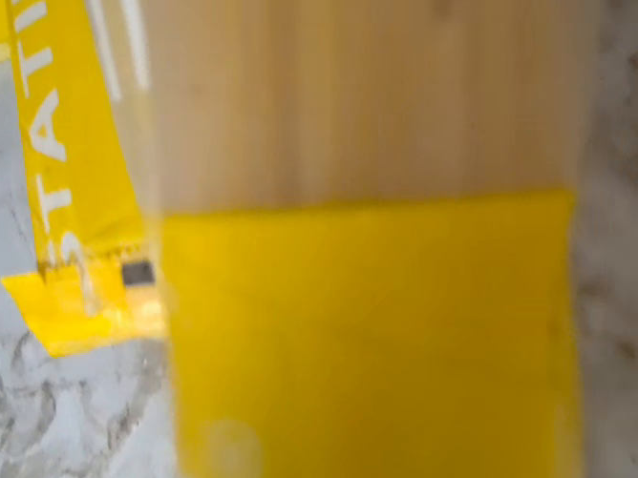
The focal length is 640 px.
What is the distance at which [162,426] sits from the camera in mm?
202

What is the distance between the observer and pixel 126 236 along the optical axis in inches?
5.51

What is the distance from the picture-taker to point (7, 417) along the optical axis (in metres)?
0.259

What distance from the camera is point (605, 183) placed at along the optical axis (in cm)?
11.5

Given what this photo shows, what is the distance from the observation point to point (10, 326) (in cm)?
25.2

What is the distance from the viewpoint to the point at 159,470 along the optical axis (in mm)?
205

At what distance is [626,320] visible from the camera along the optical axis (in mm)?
115

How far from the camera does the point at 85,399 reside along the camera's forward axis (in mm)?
226

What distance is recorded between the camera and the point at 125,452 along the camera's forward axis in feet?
0.706
